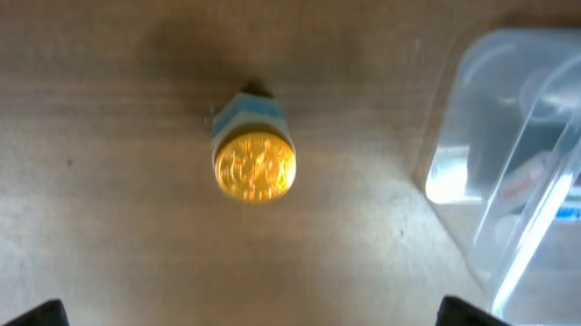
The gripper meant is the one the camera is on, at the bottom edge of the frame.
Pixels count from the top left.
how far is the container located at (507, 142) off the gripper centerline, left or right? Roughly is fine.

Best guess: 6 in right.

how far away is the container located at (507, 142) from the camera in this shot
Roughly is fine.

Roughly 9 in.

